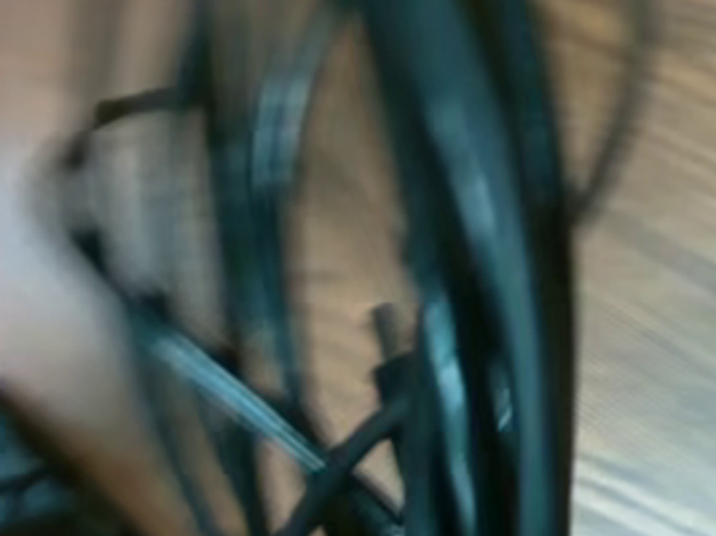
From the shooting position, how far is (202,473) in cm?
50.5

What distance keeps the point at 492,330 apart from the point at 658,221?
28.1cm

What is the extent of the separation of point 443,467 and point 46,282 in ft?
1.820

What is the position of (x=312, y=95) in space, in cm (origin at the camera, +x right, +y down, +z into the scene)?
(-2.1, -8.6, 44.5)

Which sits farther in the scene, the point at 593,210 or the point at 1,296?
the point at 1,296

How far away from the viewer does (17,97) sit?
1.975ft

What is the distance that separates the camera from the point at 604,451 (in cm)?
35.1

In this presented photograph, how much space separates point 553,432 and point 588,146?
0.967 ft

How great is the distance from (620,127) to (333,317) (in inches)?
6.87

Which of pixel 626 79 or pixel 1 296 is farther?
pixel 1 296

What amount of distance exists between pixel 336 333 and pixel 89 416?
0.207 metres

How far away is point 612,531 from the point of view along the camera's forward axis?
1.148ft

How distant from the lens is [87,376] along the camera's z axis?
56.9 centimetres

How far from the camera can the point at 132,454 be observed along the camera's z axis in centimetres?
54.5

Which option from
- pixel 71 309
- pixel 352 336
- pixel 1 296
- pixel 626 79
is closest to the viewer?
pixel 626 79

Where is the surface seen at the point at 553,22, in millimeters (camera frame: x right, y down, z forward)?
(82, -103, 356)

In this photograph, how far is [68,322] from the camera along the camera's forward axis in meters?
0.578

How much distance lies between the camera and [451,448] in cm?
7.3

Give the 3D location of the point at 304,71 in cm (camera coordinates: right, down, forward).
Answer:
(-2.5, -9.8, 44.5)

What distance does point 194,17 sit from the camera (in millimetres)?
495

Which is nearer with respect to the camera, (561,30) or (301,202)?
(561,30)

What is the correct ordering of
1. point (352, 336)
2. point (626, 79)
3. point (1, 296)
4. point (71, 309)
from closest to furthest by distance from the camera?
1. point (626, 79)
2. point (352, 336)
3. point (71, 309)
4. point (1, 296)
